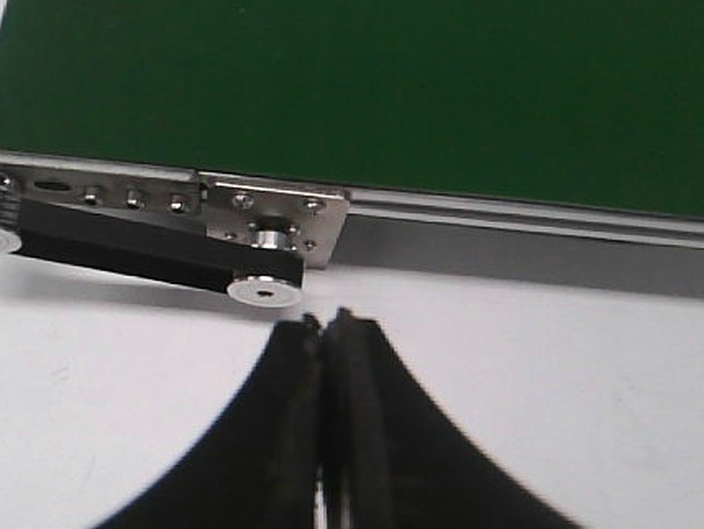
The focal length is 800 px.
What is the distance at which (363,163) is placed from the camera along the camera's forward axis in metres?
0.27

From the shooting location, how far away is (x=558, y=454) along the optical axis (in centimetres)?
32.1

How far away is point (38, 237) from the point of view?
270 mm

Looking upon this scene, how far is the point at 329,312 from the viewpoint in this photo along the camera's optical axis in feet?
1.08

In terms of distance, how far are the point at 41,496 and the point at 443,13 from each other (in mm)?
228

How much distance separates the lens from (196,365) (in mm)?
313

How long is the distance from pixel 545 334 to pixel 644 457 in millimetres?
58

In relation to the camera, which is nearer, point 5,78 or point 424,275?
point 5,78

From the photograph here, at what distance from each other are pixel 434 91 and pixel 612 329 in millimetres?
131

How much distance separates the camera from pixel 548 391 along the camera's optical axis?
330mm

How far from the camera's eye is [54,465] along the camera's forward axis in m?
0.29

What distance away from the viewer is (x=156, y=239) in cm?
26.9

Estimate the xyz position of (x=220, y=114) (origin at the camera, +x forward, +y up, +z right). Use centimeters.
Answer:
(27.3, 5.2, -4.5)

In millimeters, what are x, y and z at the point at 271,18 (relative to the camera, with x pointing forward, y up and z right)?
(291, 91, -30)

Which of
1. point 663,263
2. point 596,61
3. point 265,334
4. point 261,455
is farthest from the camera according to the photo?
point 663,263

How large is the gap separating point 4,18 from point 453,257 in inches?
7.84

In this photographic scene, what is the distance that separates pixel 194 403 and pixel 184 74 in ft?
0.40

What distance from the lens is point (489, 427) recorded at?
32.1 centimetres

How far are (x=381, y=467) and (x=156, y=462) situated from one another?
0.24 meters

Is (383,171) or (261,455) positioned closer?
(261,455)

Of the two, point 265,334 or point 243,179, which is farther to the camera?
point 265,334

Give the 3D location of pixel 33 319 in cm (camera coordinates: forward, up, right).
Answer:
(31.1, -2.1, -12.3)

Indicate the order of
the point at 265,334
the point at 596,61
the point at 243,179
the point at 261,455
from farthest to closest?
the point at 265,334, the point at 596,61, the point at 243,179, the point at 261,455
